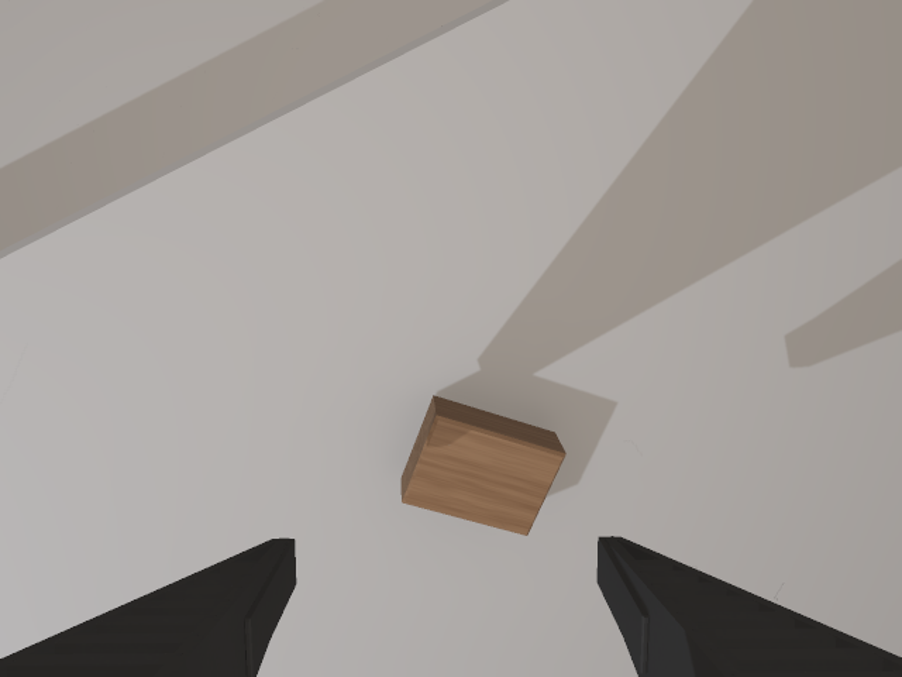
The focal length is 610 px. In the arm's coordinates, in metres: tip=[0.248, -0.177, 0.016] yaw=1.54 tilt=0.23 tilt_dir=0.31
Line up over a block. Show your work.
Block: at (481, 466)
Going straight down, the gripper lands at: (438, 487)
Error right in the image ≈ 0.013 m
Error up in the image ≈ 0.006 m
Image right, in the arm's axes = (cos(yaw), sin(yaw)) = (cos(1.54), sin(1.54)) = (0.031, 1.000)
Image up, in the arm's axes = (-sin(yaw), cos(yaw)) = (-1.000, 0.031)
Move = error right × image right + error up × image up = 0.013 × (0.031, 1.000) + 0.006 × (-1.000, 0.031) = (-0.006, 0.013) m
Target = tip + move = (0.248, -0.177) + (-0.006, 0.013) = (0.242, -0.164) m
Distance to move = √((-0.006)² + 0.013²) = 0.014 m
Lined up to begin with (within 0.02 m)? 0.014 < 0.02, so yes
